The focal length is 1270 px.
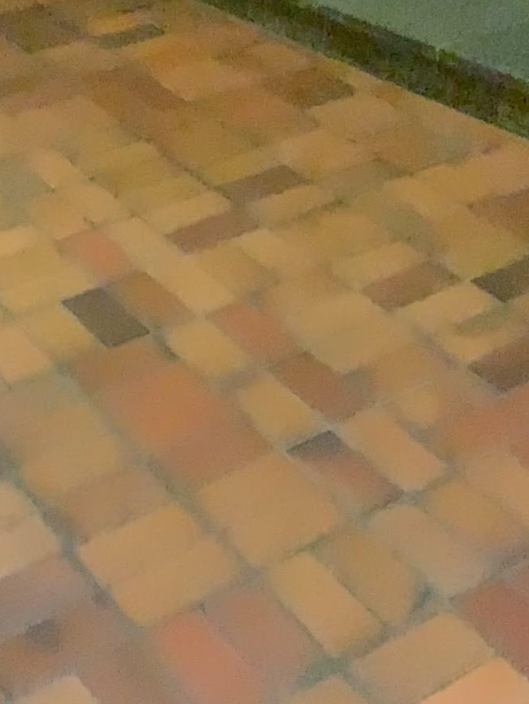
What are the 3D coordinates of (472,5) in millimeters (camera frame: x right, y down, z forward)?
(550, -916, 3356)

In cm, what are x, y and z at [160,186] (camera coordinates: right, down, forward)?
(-24, -38, 287)

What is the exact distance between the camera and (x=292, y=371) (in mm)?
2315

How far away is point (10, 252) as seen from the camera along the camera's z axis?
8.61 ft

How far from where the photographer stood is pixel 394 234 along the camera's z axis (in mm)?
2709

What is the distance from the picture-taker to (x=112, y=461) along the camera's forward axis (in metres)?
2.11

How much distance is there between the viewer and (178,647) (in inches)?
70.9

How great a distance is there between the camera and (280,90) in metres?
3.30

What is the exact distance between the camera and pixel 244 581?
75.1 inches

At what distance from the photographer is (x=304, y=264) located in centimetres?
261

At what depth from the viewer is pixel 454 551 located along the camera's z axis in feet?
6.46

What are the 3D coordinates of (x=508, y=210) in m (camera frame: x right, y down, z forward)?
(0.53, -0.31, 2.80)
